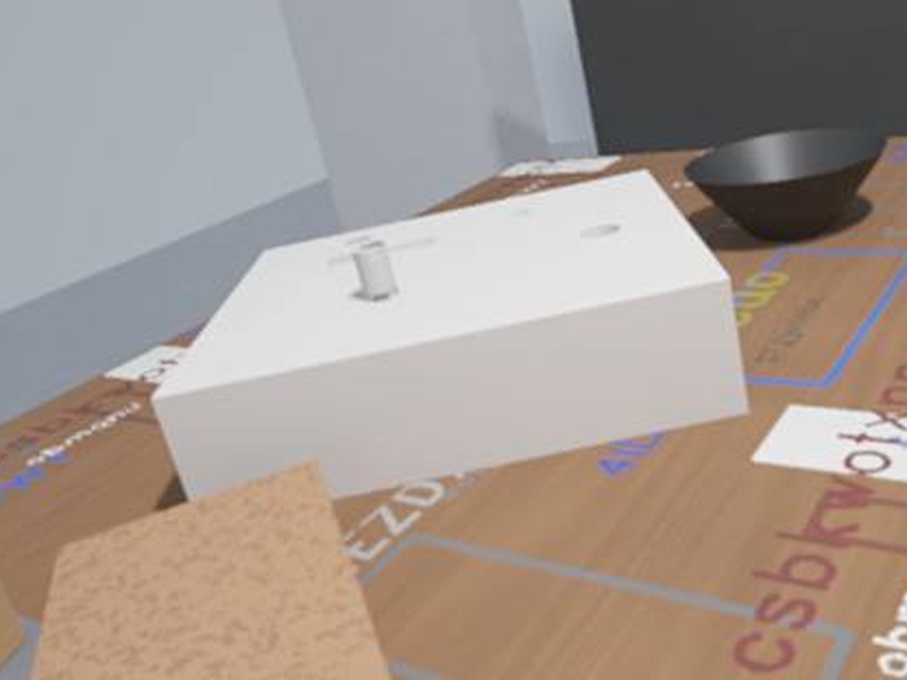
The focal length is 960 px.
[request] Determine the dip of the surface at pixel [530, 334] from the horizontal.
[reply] 90°
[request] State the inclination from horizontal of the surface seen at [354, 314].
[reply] 0°
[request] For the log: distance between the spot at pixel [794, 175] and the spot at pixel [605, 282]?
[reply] 23.8 centimeters
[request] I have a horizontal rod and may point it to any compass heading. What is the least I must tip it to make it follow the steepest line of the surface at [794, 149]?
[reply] 55°
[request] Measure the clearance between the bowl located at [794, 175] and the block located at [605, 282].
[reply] 2.2 centimeters
